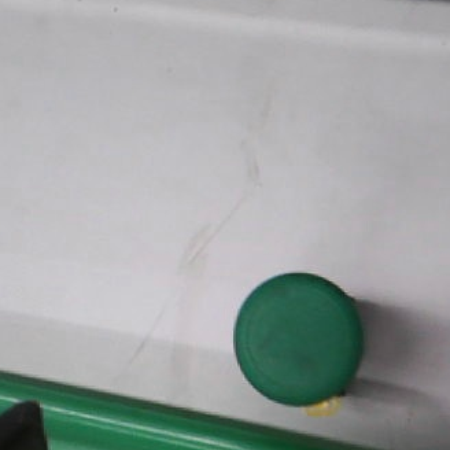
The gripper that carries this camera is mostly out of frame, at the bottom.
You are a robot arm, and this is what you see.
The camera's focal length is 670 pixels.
Input: What is the separation between the fingertips and the green cap at column 301, row 338, in cm? Reply in plain English.
Output: Approximately 8.2 centimetres.
